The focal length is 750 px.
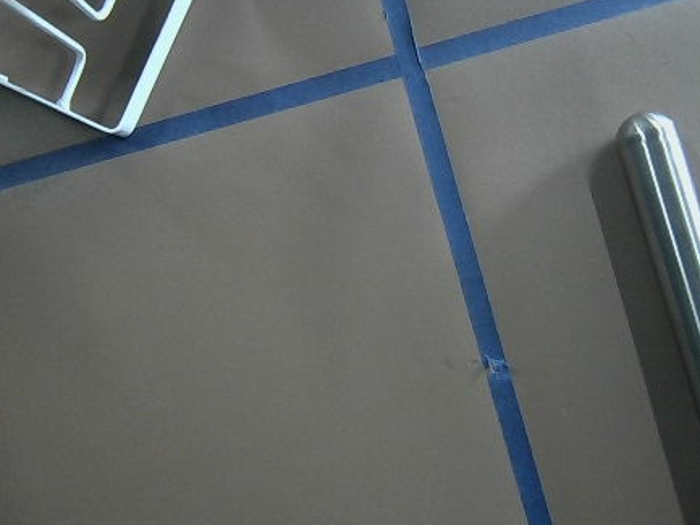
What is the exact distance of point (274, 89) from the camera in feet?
1.037

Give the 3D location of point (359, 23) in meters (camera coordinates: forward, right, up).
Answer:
(0.313, 0.004, 0.100)

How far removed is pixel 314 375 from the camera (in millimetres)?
319

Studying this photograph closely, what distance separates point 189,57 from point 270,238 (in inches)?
3.26

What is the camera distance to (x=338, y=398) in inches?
12.56

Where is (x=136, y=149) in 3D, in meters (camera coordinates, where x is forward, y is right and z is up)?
(0.319, -0.089, 0.048)

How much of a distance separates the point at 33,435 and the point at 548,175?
243 mm

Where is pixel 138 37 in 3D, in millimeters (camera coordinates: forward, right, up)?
(315, -88, 93)

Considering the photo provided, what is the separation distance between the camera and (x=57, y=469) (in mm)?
325

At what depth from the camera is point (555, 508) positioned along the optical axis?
1.040 feet

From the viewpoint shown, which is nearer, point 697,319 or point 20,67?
point 697,319

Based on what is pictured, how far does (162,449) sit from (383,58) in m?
0.189

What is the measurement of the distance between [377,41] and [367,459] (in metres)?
0.176

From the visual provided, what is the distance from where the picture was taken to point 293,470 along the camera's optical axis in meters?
0.321

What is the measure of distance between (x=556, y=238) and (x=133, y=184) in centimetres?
17.9

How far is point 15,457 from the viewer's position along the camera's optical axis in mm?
325

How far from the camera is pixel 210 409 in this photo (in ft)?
1.054

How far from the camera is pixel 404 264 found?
31.6 centimetres

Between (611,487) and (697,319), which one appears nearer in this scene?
(697,319)

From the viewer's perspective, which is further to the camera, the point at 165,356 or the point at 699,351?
the point at 165,356

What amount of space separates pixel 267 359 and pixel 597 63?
0.186 meters
